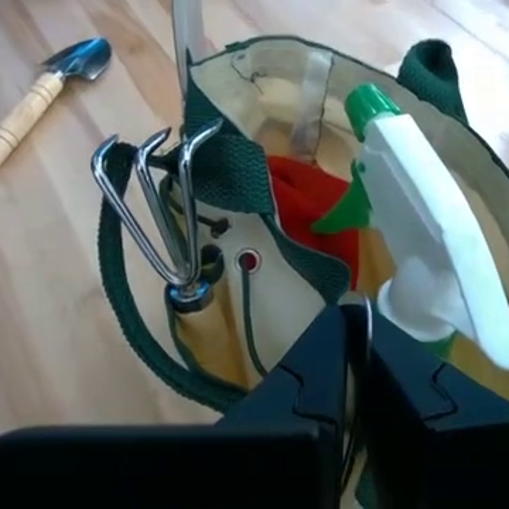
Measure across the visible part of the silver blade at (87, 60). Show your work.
True size ≈ 5.0 cm
Opposite edges: (55, 71), (110, 53)
Apparent size = sqrt((110 - 55)^2 + (71 - 53)^2) = 58 px
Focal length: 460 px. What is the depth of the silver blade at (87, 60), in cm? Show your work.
Distance from the camera = focal length * true size / apparent size = 460 * 5.0 / 58 = 39.7 cm
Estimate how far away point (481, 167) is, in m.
0.18
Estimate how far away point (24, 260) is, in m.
0.28
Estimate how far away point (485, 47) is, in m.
0.49
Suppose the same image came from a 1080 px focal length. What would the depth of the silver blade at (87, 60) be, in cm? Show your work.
Distance from the camera = focal length * true size / apparent size = 1080 * 5.0 / 58 = 93.1 cm
